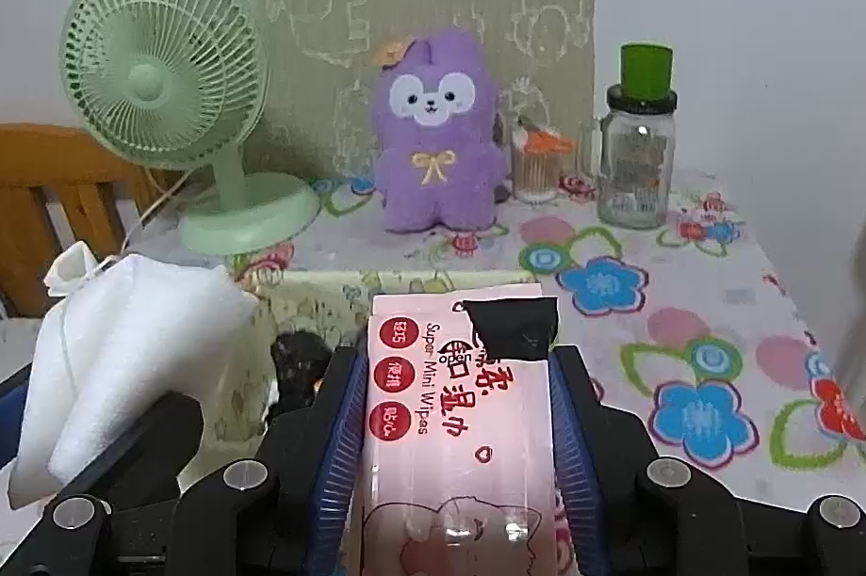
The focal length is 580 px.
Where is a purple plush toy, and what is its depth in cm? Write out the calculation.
Location: (441, 169)
Edge pixels: (376, 132), (492, 128)
Span in the image = √((492 − 376)² + (132 − 128)²) = 116 px
Real span ≈ 12.3 cm
Depth = focal length × real span ÷ span in the image = 580 × 12.3 ÷ 116 = 61.5 cm
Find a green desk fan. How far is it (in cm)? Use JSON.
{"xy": [164, 46], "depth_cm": 44.0}
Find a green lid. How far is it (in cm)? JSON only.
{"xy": [645, 63], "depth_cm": 51.4}
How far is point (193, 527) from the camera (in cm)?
6.3
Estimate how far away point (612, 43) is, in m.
0.64
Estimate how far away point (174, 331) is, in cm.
12.3
